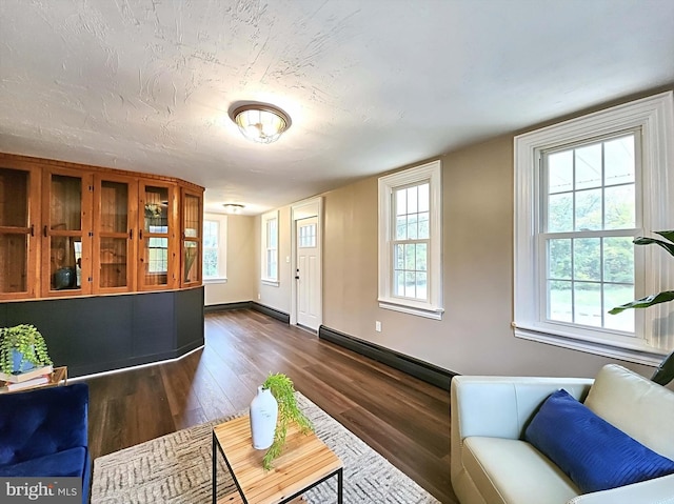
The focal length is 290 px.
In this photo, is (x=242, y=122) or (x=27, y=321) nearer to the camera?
(x=242, y=122)

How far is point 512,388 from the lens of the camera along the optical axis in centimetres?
155

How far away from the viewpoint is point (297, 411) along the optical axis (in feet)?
4.58

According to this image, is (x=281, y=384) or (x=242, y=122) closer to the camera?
(x=281, y=384)

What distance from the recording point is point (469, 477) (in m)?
1.40

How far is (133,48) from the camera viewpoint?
4.73 feet

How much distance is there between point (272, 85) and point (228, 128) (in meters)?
0.74

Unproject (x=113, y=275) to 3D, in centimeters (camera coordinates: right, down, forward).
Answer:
(-268, 28, 352)

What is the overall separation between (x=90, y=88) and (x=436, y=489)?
3.11m

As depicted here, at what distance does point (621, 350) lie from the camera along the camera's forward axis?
191 cm

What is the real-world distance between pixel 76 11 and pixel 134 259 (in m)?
2.93

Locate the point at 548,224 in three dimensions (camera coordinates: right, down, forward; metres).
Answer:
(1.67, -0.22, 2.32)

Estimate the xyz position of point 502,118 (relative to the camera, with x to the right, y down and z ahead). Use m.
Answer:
(1.23, -0.99, 2.19)

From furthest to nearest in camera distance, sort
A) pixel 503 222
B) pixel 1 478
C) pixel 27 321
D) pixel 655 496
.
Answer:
pixel 27 321 → pixel 503 222 → pixel 1 478 → pixel 655 496

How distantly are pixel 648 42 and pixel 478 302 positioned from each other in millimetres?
1953

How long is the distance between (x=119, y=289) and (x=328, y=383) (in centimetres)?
267

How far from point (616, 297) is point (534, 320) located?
0.53 m

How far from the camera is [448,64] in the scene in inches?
61.8

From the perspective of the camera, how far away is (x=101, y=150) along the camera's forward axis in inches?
112

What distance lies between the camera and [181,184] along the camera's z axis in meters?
3.92

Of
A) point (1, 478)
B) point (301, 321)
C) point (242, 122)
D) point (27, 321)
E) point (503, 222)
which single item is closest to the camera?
point (1, 478)

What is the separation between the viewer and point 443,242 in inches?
117

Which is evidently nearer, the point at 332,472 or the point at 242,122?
the point at 332,472
